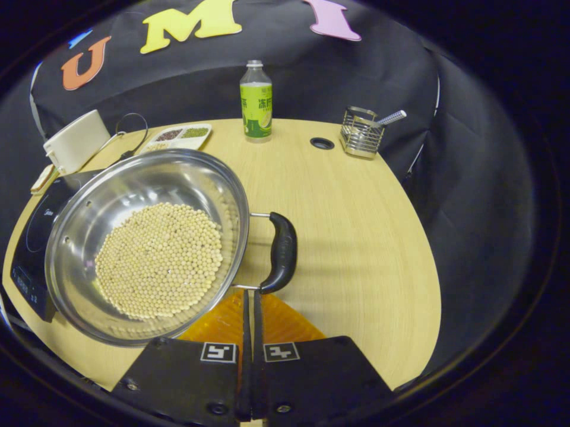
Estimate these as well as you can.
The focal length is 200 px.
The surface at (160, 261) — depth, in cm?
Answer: 17.8 centimetres
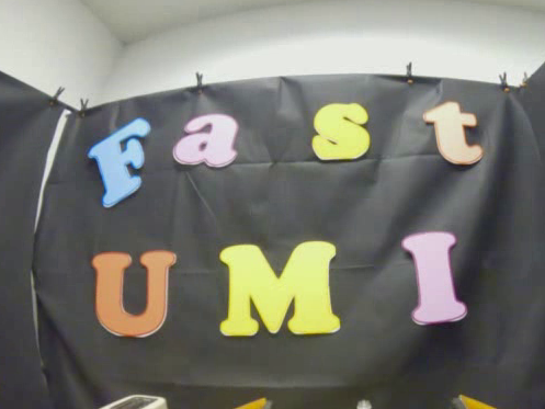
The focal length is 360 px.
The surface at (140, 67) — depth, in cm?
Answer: 188.1 centimetres
